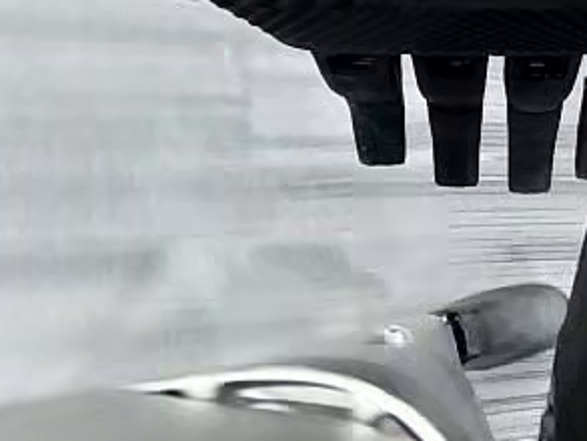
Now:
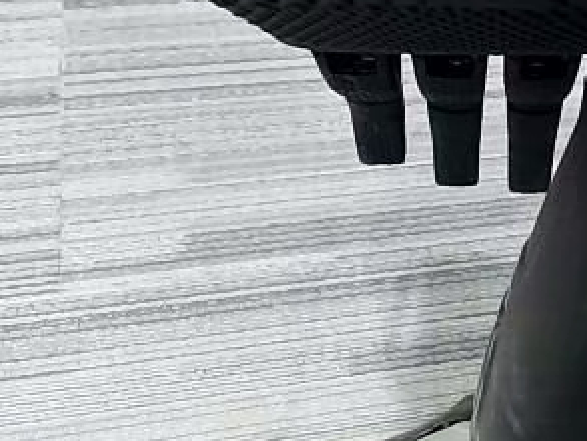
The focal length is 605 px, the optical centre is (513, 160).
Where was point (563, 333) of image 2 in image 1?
on the gripper
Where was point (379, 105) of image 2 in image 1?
on the gripper
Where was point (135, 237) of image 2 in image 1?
[284, 108]
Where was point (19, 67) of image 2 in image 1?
out of view
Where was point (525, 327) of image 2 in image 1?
on the gripper
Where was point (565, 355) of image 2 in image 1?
on the gripper
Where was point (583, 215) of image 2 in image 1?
on the gripper
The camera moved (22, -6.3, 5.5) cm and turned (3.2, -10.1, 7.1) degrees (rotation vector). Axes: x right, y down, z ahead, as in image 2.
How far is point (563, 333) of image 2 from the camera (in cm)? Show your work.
In image 1: it moves with the camera, so can't triangulate
Depth: about 7.1 cm
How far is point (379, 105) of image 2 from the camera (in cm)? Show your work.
In image 1: it moves with the camera, so can't triangulate
Depth: about 14.8 cm
